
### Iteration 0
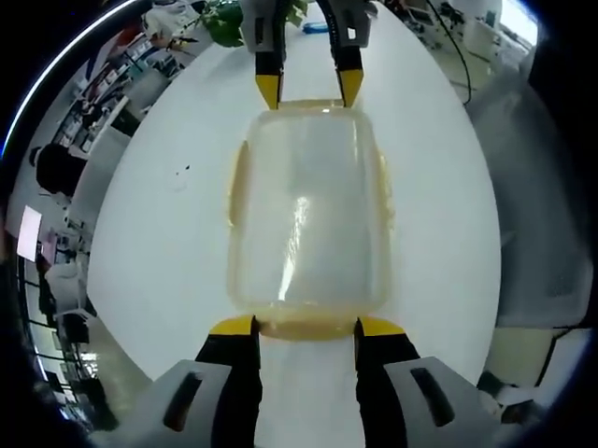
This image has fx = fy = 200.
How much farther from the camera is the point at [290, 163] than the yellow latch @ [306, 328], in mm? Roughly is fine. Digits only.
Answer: 90
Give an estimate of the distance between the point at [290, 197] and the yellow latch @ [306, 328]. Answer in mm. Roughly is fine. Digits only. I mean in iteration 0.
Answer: 123

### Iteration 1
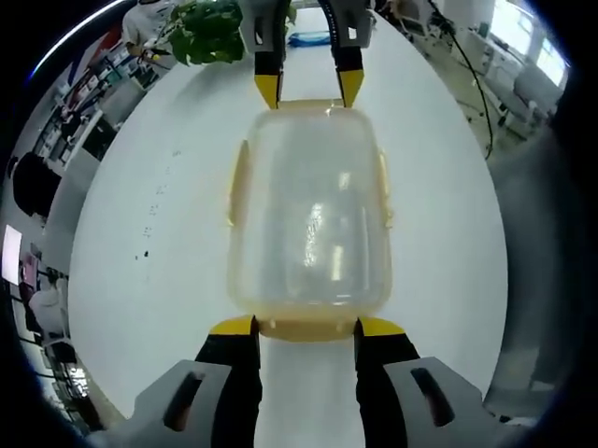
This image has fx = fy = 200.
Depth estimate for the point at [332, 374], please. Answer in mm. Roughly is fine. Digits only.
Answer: 174
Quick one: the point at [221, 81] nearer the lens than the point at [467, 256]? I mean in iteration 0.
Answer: no
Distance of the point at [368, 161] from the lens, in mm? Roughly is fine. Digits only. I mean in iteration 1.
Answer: 193
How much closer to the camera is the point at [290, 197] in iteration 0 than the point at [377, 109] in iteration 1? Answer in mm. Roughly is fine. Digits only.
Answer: 100
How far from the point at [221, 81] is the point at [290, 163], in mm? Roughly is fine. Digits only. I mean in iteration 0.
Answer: 562
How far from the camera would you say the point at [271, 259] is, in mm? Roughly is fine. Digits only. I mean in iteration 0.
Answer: 188
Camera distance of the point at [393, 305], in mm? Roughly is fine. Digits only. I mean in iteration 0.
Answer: 209
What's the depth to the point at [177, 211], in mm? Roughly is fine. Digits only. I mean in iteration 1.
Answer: 273
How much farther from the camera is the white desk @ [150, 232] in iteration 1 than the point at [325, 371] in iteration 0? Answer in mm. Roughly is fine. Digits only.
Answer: 71
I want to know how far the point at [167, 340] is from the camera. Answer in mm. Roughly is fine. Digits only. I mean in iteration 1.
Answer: 206
